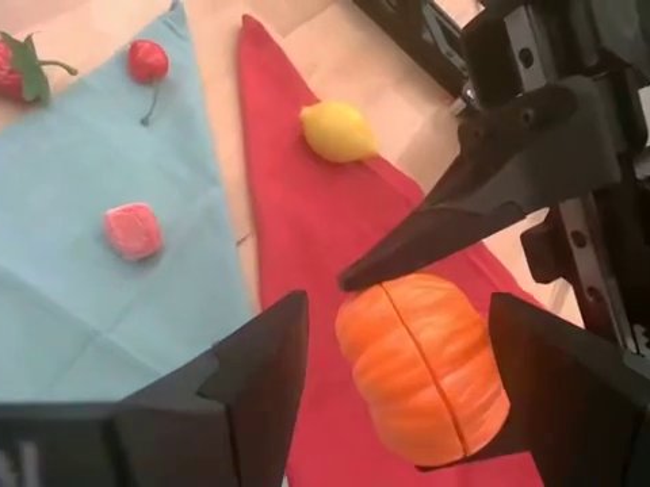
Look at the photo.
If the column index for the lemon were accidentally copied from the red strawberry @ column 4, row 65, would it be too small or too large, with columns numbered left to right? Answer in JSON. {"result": "too small"}
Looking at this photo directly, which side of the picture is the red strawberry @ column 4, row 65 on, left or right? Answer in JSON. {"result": "left"}
